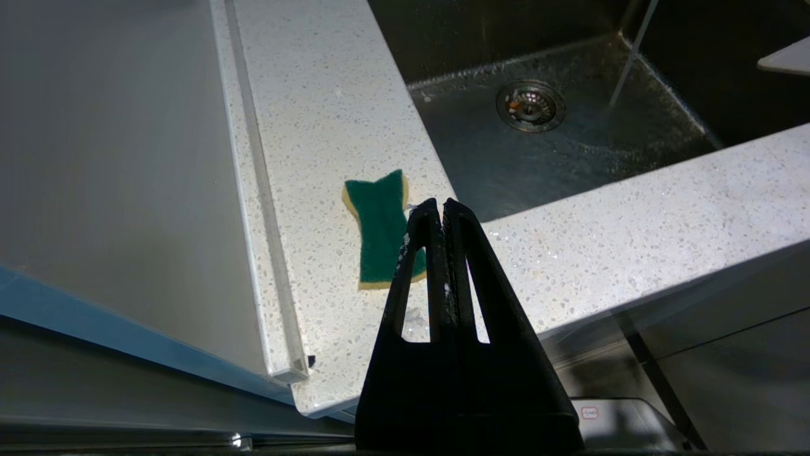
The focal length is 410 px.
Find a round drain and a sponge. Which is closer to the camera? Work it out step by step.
Round drain: at (529, 102), depth ≈ 71.3 cm
Sponge: at (375, 200), depth ≈ 35.0 cm
Comparison: 35.0 < 71.3
Answer: sponge
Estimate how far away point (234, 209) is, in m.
0.327
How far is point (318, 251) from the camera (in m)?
0.333
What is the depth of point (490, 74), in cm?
74.3
